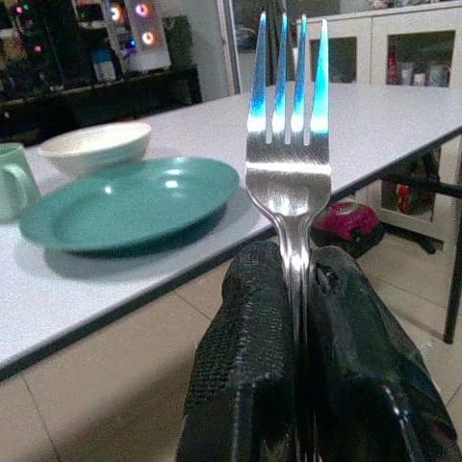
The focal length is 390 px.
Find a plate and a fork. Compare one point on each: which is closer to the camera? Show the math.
Plate: at (123, 206), depth ≈ 44.1 cm
Fork: at (286, 167), depth ≈ 11.7 cm
Depths: 11.7 < 44.1
Closer: fork
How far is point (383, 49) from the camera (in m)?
1.281
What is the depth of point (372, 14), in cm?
127.0
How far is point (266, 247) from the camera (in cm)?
9.5
